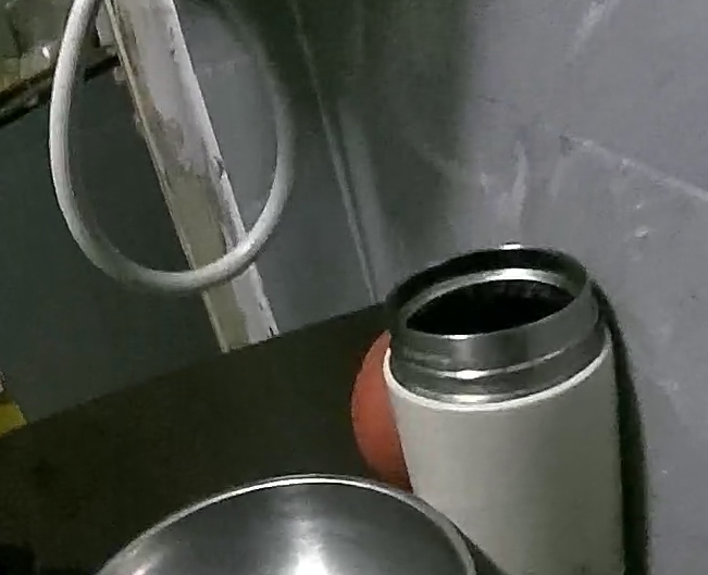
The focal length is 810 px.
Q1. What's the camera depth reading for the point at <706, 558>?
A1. 18.9 centimetres

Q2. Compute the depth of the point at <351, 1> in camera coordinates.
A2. 40.9 centimetres

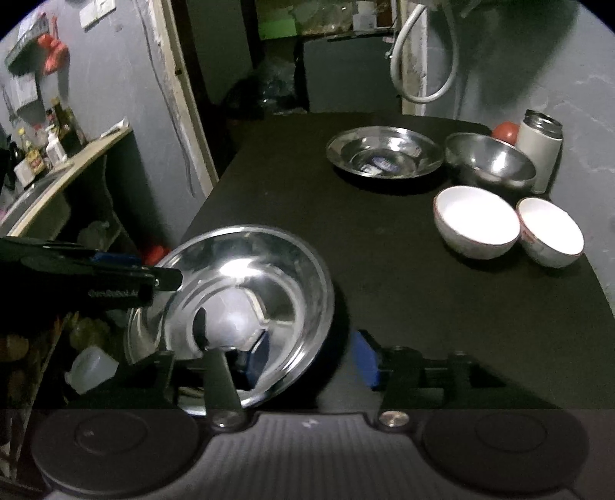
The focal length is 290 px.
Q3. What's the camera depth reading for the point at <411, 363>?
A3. 8.5 centimetres

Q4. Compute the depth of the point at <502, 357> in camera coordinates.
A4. 17.7 centimetres

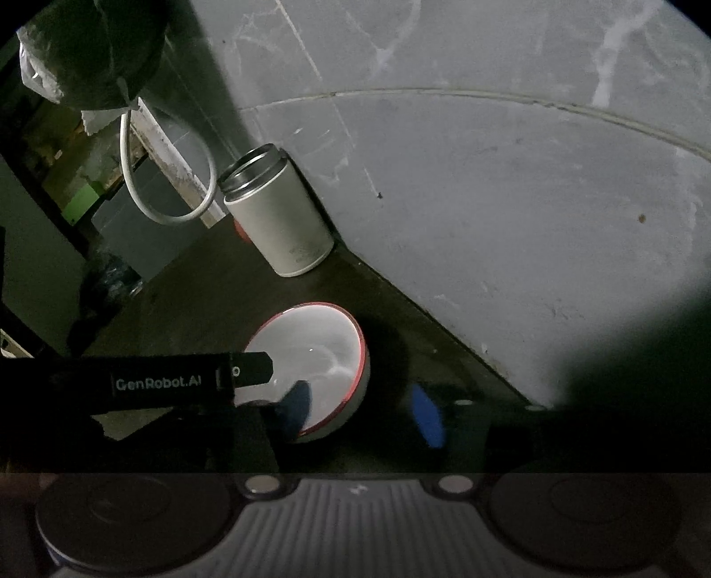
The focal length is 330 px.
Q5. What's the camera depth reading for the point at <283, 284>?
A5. 29.3 centimetres

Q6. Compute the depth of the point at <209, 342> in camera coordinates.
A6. 28.6 centimetres

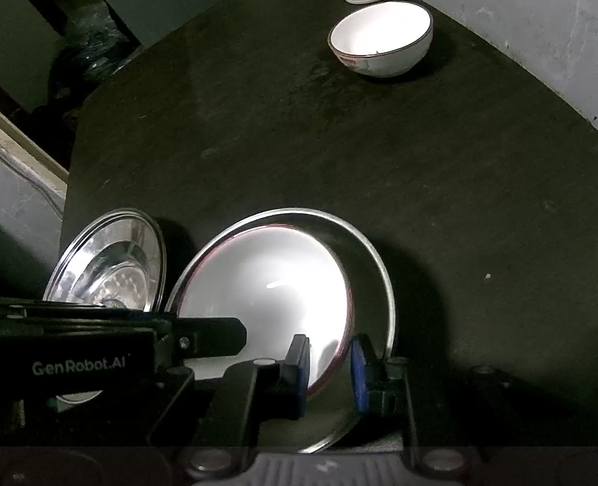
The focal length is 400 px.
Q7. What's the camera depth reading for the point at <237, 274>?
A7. 18.8 centimetres

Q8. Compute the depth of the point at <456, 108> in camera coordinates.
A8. 25.8 centimetres

